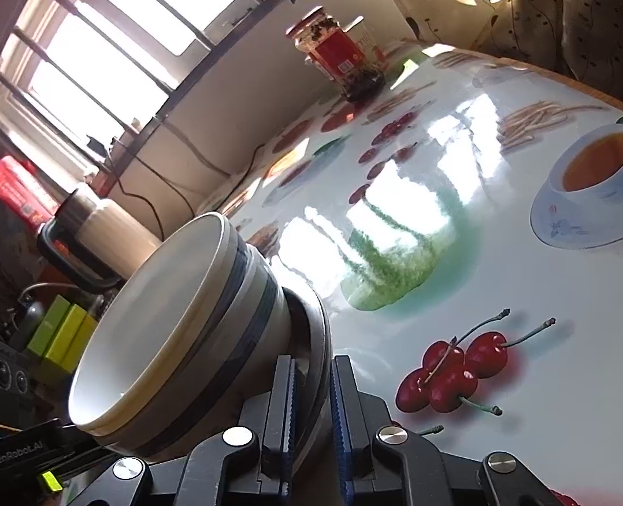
* **far object the kettle seen at <105, 229> vs the bowls seen at <192, 338>:** kettle
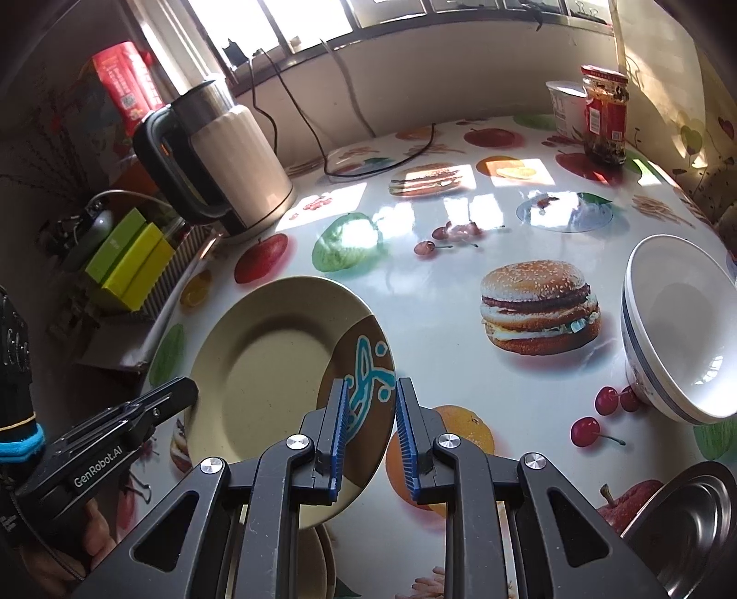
* **far object the surface at <315, 92> vs the surface at <439, 191>:** surface at <315, 92>
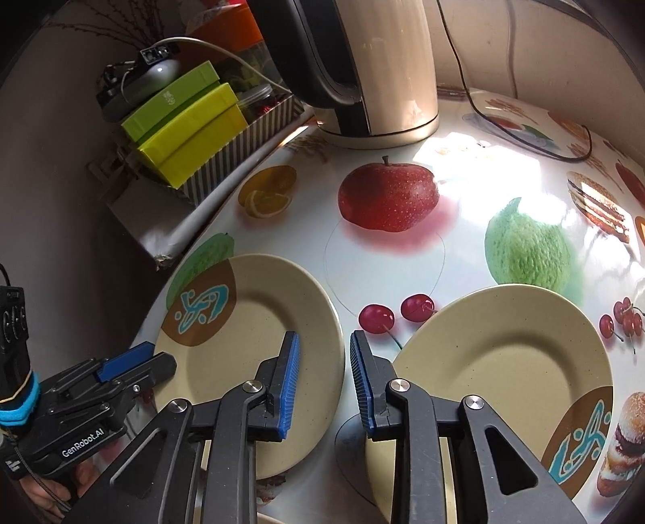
* **far object the cream kettle seen at <386, 68> vs the surface at <142, 211>:** surface at <142, 211>
